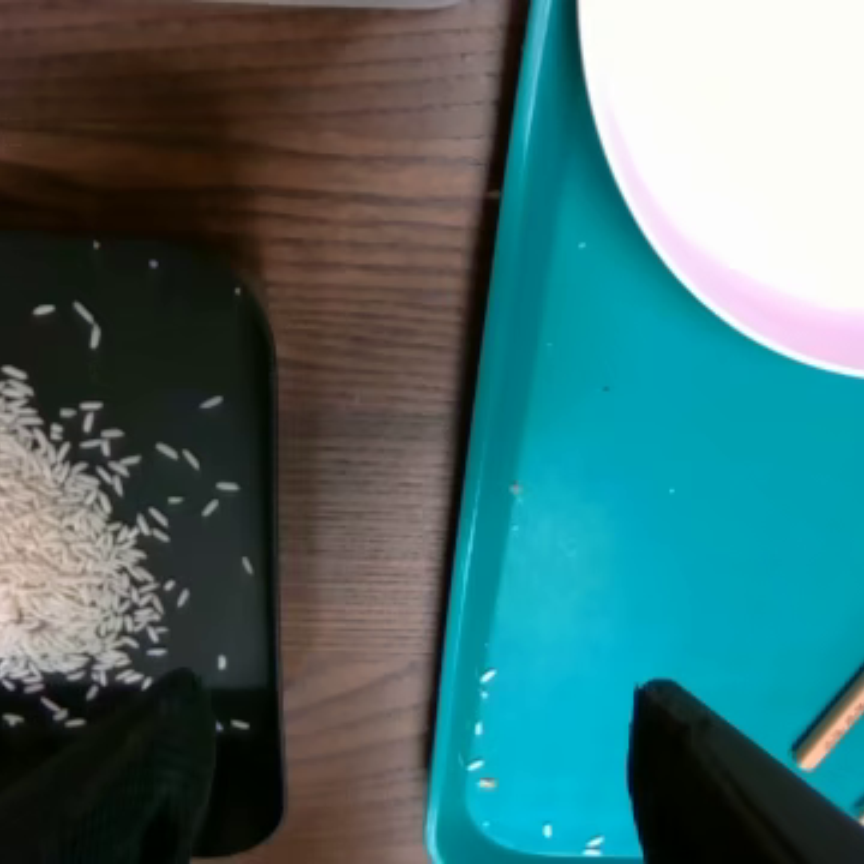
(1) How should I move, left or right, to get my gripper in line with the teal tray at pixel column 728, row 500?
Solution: Right.
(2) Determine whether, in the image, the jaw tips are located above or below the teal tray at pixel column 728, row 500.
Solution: Below.
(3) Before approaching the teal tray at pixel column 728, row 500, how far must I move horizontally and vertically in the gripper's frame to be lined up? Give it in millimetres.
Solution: 90mm right, 47mm down.
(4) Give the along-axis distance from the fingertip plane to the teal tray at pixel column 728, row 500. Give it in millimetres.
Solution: 128mm.
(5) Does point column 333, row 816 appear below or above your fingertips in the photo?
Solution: Below.
